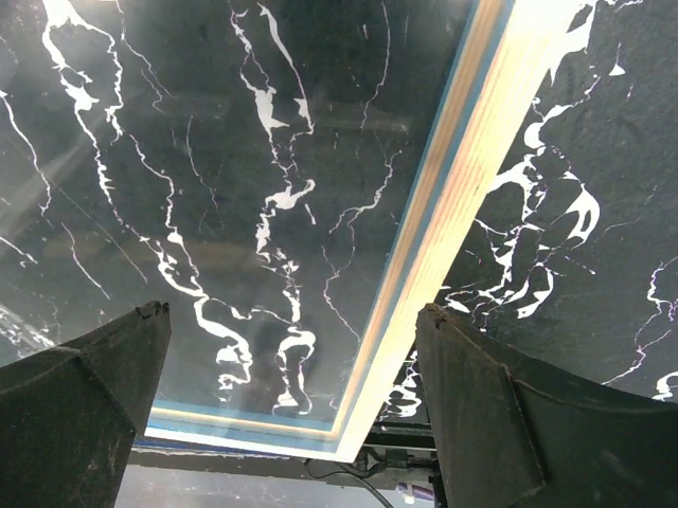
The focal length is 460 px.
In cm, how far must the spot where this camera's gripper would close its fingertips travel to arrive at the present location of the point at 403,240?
6.4

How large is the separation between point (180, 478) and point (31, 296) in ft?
0.950

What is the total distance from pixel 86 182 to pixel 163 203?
1.25 inches

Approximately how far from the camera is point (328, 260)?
20.8 centimetres

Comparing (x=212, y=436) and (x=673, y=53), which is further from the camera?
(x=212, y=436)

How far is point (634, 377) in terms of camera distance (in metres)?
0.264

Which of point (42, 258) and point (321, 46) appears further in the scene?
point (42, 258)

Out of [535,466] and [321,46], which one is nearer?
[535,466]

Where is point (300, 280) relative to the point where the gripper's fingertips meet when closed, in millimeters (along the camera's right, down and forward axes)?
(-2, -6, 71)

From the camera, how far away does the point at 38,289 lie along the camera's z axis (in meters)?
0.235

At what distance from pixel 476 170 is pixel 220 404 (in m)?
0.253

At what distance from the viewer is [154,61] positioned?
0.475ft

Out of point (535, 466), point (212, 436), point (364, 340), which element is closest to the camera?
point (535, 466)

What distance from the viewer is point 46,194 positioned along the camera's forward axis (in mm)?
186

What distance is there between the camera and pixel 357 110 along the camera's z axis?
15.5cm

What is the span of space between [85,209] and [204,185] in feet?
0.191

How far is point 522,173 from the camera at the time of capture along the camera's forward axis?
17.0 centimetres

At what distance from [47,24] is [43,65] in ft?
0.048

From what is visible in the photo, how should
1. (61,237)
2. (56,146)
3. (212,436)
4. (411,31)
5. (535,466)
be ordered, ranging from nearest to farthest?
(535,466) → (411,31) → (56,146) → (61,237) → (212,436)

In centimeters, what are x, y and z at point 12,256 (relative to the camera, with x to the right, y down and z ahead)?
(-16.1, 0.1, 21.6)

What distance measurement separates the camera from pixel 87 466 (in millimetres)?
91

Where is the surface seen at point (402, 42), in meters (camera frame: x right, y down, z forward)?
(0.019, -0.063, 0.139)

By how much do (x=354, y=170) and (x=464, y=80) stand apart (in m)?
0.050

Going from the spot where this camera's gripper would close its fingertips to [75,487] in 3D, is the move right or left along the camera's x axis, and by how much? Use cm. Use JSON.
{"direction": "left", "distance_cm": 3.6}

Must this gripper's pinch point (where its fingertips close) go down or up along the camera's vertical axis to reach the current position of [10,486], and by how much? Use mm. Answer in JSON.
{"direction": "down", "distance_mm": 17}

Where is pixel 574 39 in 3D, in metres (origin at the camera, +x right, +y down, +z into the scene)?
(0.068, -0.062, 0.136)

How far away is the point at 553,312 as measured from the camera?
22.7cm
